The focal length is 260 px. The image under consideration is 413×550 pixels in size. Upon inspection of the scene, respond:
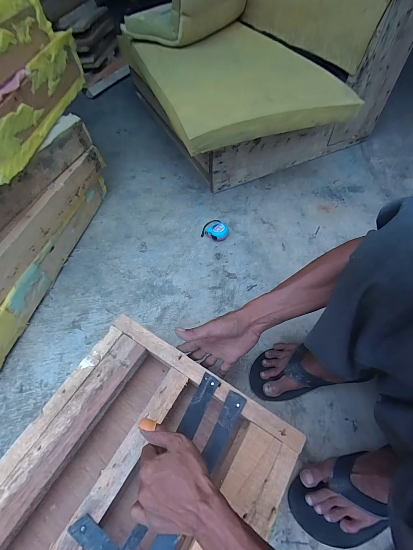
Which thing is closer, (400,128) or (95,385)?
(95,385)

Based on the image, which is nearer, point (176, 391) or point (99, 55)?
point (176, 391)

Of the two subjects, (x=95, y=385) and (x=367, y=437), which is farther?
(x=367, y=437)

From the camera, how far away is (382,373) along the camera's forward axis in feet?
1.208

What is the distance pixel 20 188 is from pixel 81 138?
25.1 centimetres

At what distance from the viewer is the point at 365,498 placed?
0.430m

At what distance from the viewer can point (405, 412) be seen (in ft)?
0.947

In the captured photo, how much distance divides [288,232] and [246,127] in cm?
33.3

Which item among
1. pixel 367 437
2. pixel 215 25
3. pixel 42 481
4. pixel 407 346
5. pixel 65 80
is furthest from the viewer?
pixel 215 25

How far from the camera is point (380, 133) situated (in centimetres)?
105.5

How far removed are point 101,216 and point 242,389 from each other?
743mm

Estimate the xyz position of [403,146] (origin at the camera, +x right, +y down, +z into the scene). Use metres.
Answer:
(0.744, -0.485, 1.008)

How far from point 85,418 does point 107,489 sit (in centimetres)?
10.9

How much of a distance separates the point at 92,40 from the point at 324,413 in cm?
215.5

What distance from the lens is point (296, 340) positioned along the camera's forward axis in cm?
64.0

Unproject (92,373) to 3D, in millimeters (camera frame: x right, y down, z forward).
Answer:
(-212, 182, 468)

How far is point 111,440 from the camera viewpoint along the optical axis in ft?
1.588

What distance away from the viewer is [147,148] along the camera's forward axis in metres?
1.155

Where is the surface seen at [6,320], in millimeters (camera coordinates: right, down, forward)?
(-485, 111, 611)

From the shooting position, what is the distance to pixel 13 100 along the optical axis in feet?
1.965

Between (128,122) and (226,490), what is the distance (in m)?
1.444

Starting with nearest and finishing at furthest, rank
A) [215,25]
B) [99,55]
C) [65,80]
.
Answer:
[65,80] < [215,25] < [99,55]

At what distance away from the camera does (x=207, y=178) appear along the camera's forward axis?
3.144ft
